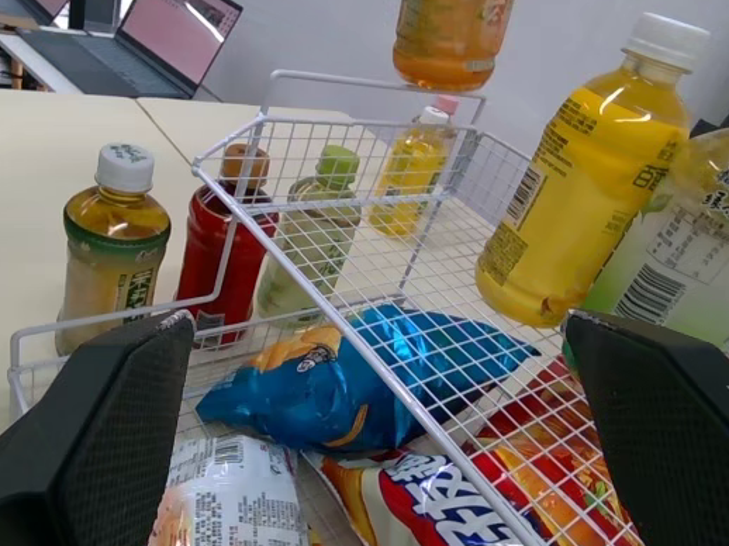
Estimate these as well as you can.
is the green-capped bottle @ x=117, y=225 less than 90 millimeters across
yes
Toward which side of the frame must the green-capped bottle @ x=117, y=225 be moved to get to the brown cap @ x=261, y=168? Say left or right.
right
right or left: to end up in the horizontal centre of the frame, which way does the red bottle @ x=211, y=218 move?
right
